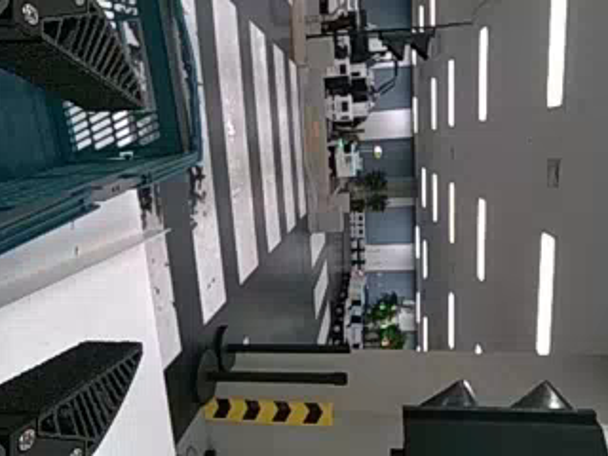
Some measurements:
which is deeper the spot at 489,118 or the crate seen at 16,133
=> spot at 489,118
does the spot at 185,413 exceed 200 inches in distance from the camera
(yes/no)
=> no
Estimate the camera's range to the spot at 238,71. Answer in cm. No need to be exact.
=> 338
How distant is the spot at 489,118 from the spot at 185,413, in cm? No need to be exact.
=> 527
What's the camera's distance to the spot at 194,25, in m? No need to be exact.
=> 2.57
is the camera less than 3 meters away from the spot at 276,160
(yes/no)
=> no
